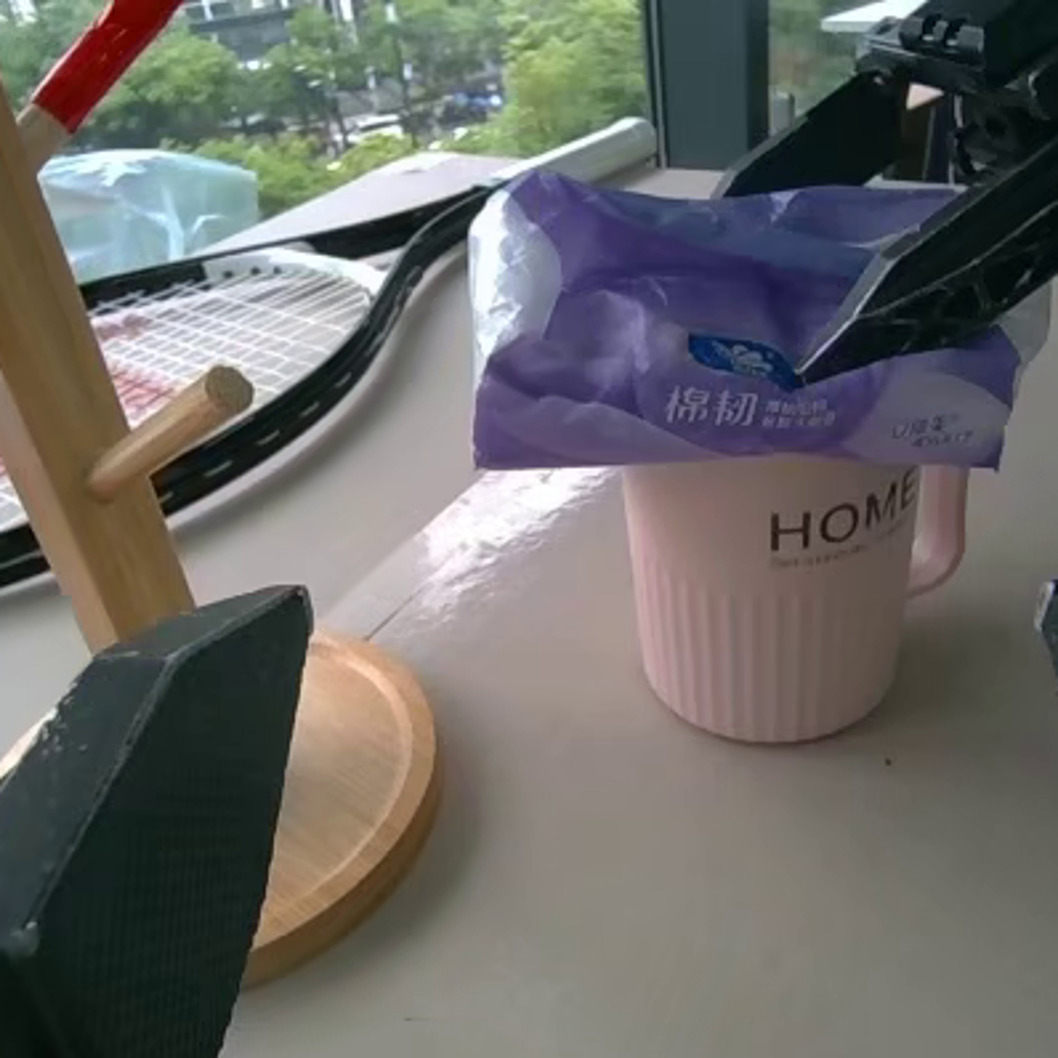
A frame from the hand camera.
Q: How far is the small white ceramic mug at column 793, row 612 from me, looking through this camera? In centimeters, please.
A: 25.2 centimeters.
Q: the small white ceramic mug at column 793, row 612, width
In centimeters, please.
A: 6.9 centimeters.
